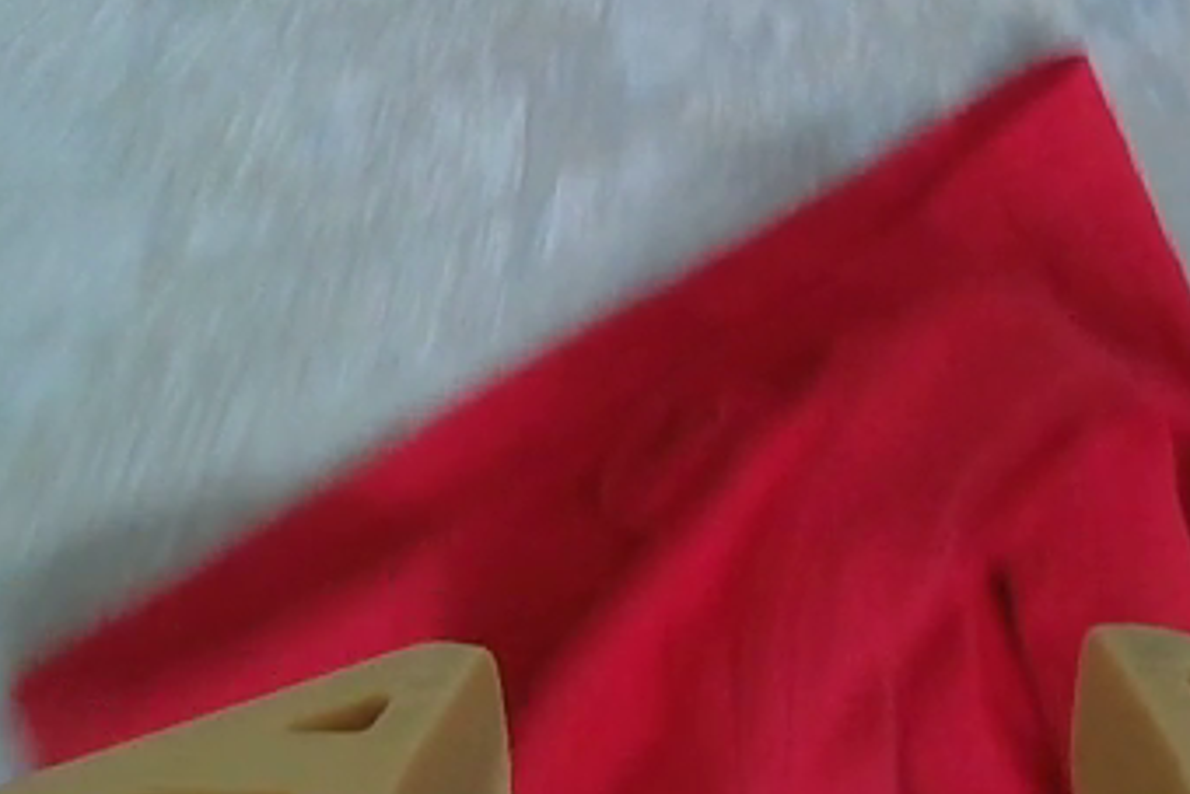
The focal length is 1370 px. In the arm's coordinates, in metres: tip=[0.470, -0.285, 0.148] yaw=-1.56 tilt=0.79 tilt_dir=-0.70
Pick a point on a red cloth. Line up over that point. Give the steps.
Red cloth: at (785, 543)
Going straight down, the gripper lands at: (304, 511)
Offset right in the picture ≈ 0.062 m
Offset up in the picture ≈ -0.005 m
Picture right, in the arm's axes = (cos(yaw), sin(yaw)) = (cos(-1.56), sin(-1.56)) = (0.011, -1.000)
Picture up, in the arm's axes = (-sin(yaw), cos(yaw)) = (1.000, 0.011)
Move = offset right × picture right + offset up × picture up = 0.062 × (0.011, -1.000) + (-0.005) × (1.000, 0.011) = (-0.004, -0.062) m
Target = tip + move = (0.470, -0.285) + (-0.004, -0.062) = (0.466, -0.347) m
Length of the move = √((-0.004)² + (-0.062)²) = 0.062 m
Lined up before the move (within 0.02 m)? 0.062 ≥ 0.02, so no
